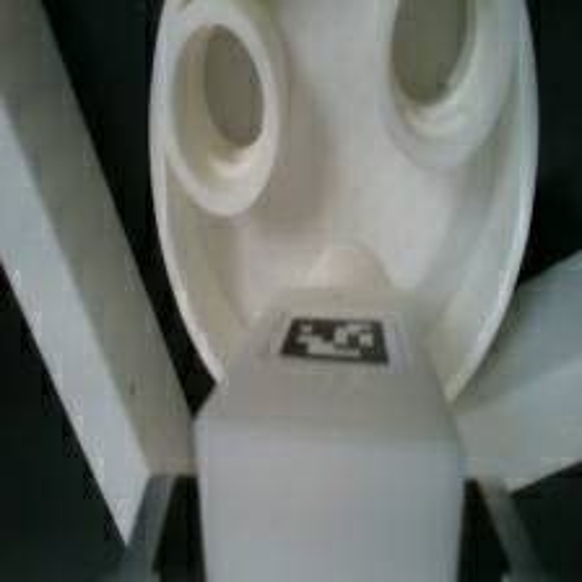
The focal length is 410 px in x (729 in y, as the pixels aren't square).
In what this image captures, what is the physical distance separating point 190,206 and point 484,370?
0.318 ft

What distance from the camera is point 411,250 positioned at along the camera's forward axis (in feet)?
0.435

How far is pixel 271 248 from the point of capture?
0.140m

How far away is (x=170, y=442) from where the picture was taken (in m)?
0.156

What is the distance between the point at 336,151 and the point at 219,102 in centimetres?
3.8

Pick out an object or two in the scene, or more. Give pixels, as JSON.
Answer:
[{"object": "upright leg", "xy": [328, 442]}]

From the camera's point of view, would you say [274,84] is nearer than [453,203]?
Yes

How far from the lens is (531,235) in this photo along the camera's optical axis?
0.136 meters

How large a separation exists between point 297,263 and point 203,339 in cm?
3.4

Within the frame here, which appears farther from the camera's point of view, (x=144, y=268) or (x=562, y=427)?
(x=144, y=268)

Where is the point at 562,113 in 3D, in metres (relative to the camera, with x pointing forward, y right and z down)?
(0.127, 0.082, -0.030)

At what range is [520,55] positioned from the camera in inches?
3.87

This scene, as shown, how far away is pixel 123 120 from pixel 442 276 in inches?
4.45

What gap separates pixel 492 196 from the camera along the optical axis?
0.121 meters

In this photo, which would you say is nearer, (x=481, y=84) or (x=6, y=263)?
(x=481, y=84)

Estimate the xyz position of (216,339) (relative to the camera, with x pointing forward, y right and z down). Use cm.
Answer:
(13.3, -2.5, 1.0)

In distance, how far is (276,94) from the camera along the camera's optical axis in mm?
108

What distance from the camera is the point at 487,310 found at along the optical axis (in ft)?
0.387
